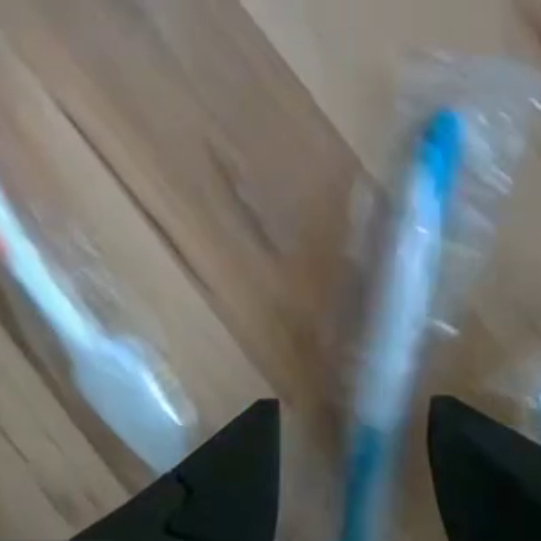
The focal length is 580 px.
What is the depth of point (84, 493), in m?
0.135
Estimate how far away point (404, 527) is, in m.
0.122
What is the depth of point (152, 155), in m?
0.121
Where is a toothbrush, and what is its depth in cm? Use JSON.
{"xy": [397, 328], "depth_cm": 11.5}
